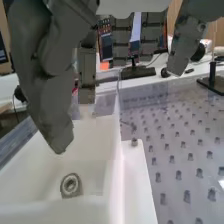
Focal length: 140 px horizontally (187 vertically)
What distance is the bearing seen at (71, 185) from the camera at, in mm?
Approximately 170 millimetres.
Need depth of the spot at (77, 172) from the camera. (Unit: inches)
Around 7.5 inches.
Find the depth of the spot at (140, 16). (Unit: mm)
The camera is 1004 millimetres from the spot at (140, 16).
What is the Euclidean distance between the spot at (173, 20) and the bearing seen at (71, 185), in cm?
It's about 261.2 centimetres.
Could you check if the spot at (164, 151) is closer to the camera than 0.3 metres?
Yes.
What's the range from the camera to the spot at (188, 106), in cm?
Approximately 30.6 centimetres.
